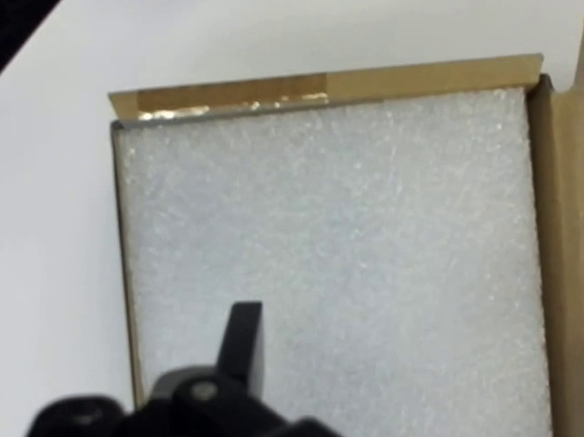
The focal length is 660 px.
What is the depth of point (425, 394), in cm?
19.6
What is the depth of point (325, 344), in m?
0.196
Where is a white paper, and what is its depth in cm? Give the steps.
Pixel: (337, 196)
Edges: (129, 310), (540, 278)
Size in the image = √((540 − 129)² + (310 − 278)²) = 412 px
Real size ≈ 12.2 cm
Distance from the camera = focal length × real size / size in the image = 660 × 12.2 / 412 = 19.5 cm
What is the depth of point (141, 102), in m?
0.188
